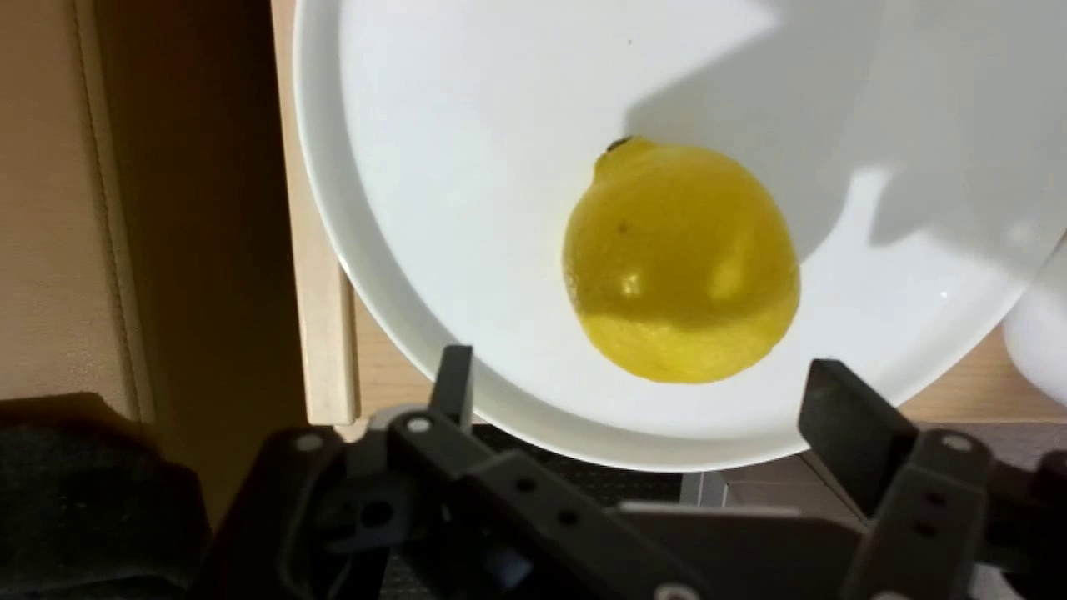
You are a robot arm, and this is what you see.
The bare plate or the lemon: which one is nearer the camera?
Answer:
Checking the bare plate against the lemon, the one with less depth is the lemon.
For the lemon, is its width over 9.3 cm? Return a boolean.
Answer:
false
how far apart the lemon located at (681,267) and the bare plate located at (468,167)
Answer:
The actual distance between the lemon and the bare plate is close to 8.3 cm.
